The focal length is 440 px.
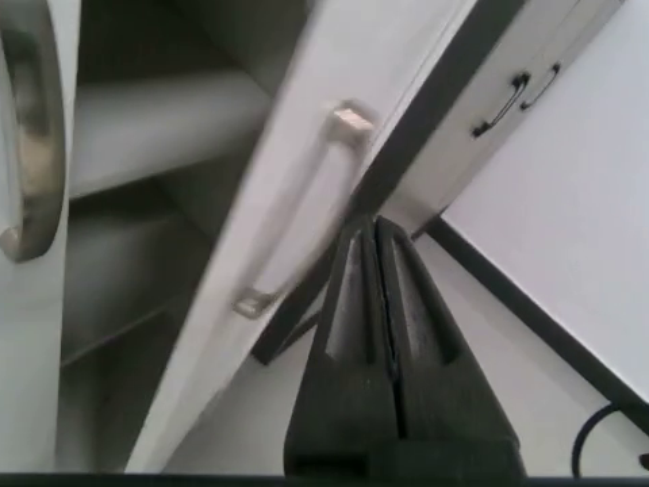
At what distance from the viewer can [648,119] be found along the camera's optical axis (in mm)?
954

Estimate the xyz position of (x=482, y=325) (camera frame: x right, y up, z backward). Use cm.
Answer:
(40.8, -21.2, -112.7)

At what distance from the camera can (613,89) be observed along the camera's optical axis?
97.2 cm

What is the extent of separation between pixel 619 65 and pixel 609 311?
60.8 cm

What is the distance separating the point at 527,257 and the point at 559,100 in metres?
0.415

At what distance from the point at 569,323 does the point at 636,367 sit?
192 millimetres

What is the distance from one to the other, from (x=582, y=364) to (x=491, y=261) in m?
0.367

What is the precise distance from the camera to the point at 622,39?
0.935 metres

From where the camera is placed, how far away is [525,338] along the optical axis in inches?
46.72

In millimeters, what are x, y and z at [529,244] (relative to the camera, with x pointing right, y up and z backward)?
(560, -1, -1185)

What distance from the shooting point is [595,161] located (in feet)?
3.399

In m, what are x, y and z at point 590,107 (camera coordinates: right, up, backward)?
(0.622, 0.319, -1.007)

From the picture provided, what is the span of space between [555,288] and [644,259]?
223 mm

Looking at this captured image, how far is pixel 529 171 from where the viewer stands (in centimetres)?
112.7

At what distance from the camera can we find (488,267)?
4.091 ft

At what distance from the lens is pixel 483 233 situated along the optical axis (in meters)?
1.246

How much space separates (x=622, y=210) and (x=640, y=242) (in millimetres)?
91

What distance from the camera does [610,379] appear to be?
44.72 inches
